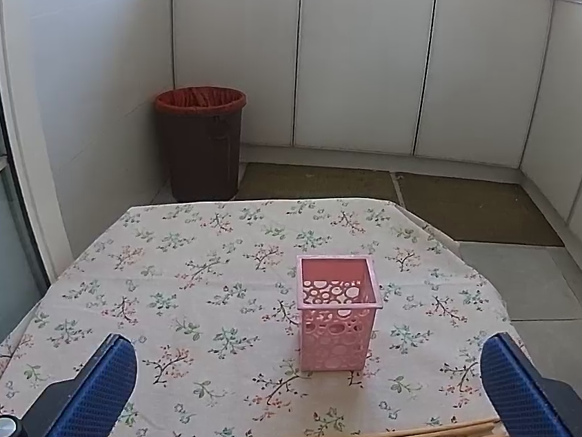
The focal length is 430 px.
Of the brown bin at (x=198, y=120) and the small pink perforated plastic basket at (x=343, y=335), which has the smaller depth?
small pink perforated plastic basket
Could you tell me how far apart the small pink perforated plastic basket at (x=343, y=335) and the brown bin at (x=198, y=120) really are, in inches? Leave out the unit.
32.4
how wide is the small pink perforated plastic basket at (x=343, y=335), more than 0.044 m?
Yes
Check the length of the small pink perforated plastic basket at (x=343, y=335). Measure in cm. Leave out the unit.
12.0
